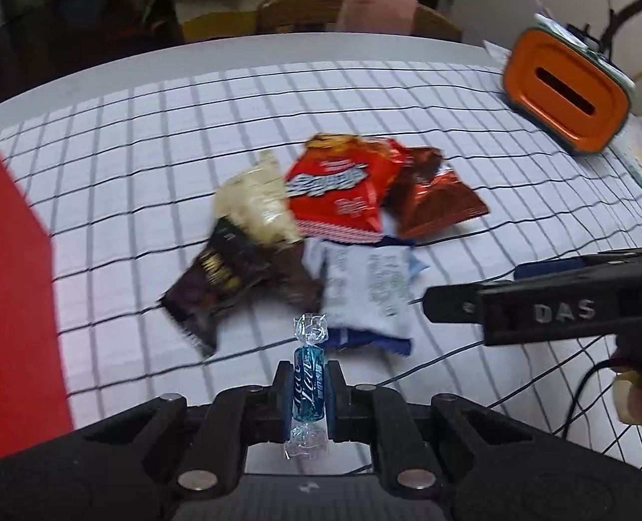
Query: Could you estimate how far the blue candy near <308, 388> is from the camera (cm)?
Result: 13 centimetres
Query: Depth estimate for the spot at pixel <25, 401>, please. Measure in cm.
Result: 14 centimetres
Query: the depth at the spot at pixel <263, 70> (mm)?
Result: 423 millimetres
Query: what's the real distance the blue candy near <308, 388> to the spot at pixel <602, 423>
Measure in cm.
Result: 28 centimetres
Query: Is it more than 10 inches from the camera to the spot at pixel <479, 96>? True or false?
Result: true
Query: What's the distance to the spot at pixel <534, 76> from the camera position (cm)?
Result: 42 centimetres
